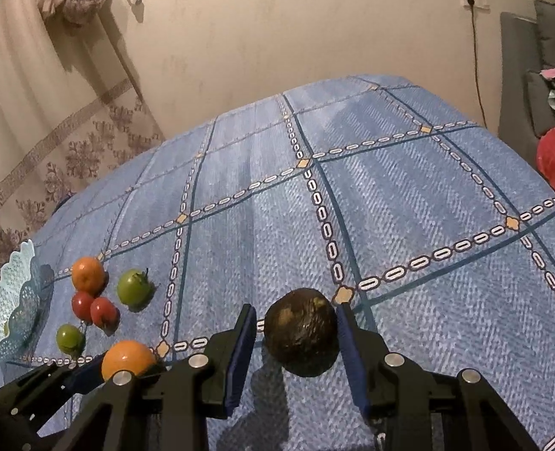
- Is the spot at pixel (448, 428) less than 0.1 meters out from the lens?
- Yes.
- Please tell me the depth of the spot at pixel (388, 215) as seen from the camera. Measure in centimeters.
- The spot at pixel (388, 215) sits about 16.1 centimeters away.
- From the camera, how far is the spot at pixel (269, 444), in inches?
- It's roughly 3.7 inches from the lens.
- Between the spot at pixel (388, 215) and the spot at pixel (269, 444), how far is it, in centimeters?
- Looks like 15.3 centimeters.
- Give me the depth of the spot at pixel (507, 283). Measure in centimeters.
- I'd say 9.9 centimeters.
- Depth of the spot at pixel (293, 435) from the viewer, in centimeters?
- Somewhere near 9.5 centimeters.
